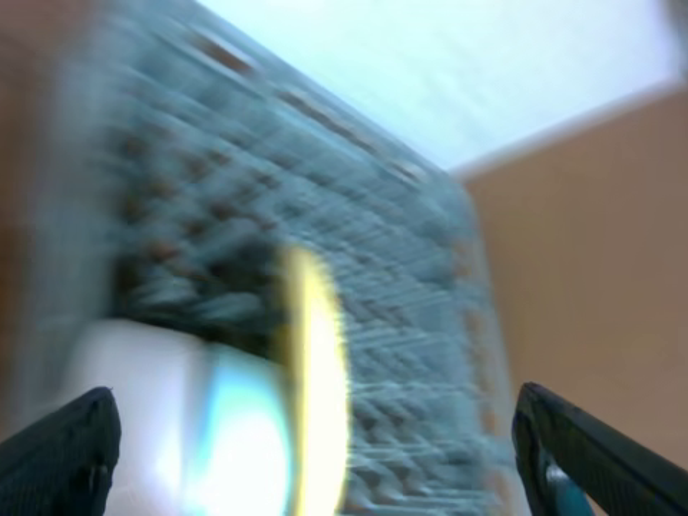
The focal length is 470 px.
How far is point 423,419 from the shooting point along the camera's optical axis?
51.4cm

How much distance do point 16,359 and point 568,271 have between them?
61.0 cm

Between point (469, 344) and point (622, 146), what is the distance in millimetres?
324

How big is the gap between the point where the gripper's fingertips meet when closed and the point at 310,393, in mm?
158

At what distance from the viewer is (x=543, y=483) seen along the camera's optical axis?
0.09m

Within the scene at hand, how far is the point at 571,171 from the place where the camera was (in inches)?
25.87

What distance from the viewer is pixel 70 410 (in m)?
0.08

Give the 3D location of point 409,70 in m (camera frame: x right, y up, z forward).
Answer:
(0.073, 0.211, 0.530)

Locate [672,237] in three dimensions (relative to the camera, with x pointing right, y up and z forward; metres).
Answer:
(0.379, 0.024, 0.566)

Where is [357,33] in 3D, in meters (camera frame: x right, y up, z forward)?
(0.013, 0.228, 0.473)

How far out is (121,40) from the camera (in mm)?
278

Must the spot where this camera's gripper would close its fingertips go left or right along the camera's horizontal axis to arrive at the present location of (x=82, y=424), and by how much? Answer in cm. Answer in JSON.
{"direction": "left", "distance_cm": 3.7}

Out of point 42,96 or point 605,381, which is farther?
point 605,381

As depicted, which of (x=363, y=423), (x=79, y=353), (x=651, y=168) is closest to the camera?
(x=79, y=353)

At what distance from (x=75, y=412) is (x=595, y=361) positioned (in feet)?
2.05

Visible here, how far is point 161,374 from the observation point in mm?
227

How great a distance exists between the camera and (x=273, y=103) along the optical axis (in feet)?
1.35

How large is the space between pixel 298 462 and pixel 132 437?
0.09 m

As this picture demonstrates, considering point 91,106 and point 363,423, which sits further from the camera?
point 363,423

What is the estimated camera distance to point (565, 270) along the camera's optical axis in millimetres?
630

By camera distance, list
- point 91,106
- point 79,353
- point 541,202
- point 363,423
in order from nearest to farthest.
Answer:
1. point 79,353
2. point 91,106
3. point 363,423
4. point 541,202

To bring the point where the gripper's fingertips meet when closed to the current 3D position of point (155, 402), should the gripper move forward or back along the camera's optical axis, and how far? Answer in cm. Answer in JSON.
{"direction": "forward", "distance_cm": 12.3}

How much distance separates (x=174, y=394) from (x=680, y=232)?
0.59 m

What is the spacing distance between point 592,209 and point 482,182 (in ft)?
0.54

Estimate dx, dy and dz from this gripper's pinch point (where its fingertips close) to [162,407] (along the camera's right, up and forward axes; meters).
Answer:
(-0.080, -0.038, 0.124)

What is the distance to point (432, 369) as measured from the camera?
0.54 meters

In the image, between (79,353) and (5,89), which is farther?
(5,89)
